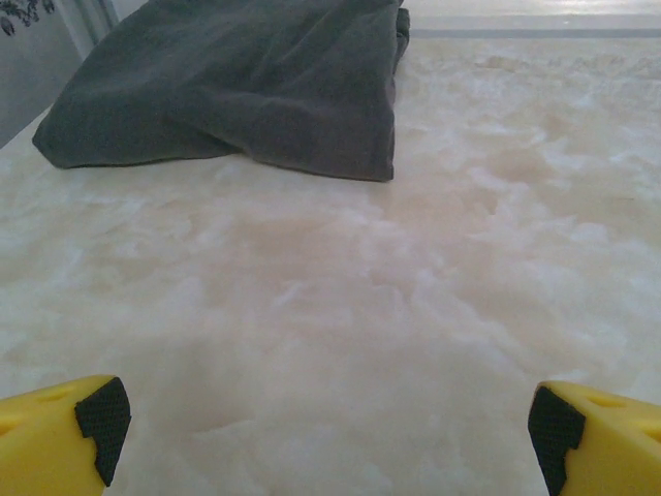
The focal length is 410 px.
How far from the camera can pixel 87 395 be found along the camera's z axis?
0.081m

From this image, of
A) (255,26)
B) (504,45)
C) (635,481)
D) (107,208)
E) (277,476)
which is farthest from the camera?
(504,45)

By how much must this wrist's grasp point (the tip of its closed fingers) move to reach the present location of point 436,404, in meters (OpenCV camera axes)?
(0.041, 0.022, 0.055)

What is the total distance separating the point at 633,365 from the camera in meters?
0.155

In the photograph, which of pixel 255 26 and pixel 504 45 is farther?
pixel 504 45

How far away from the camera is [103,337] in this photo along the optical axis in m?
0.176

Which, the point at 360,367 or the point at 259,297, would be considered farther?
the point at 259,297

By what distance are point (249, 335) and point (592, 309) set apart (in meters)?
0.147

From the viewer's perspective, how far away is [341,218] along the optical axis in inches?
8.62

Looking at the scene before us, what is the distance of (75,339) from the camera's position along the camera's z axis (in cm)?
17.6

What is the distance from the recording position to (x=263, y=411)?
0.494ft

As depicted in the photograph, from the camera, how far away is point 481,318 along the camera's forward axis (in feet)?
0.566

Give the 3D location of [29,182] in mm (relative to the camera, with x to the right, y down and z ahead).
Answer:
(-189, -44, 258)

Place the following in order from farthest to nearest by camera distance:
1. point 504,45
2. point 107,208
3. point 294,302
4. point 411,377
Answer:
point 504,45
point 107,208
point 294,302
point 411,377

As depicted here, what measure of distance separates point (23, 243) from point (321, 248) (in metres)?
0.164

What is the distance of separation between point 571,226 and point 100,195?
0.872 feet

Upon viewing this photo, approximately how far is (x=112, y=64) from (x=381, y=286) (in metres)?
0.231

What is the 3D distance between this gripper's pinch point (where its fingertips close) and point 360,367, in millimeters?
69

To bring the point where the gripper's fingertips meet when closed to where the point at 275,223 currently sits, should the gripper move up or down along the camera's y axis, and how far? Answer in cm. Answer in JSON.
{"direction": "up", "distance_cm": 4.9}

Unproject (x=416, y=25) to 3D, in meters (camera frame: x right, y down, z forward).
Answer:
(0.092, -0.224, 0.399)

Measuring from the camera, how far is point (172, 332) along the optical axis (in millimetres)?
176

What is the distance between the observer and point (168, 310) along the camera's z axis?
0.184 metres

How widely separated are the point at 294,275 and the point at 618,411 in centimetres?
13.9

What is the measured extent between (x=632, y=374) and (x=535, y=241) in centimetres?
7.2

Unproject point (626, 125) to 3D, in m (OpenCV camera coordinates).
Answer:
(0.201, -0.083, 0.266)

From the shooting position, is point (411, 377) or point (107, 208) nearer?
point (411, 377)

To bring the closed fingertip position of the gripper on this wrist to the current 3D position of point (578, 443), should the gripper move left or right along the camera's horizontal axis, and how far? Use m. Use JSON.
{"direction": "right", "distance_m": 0.048}
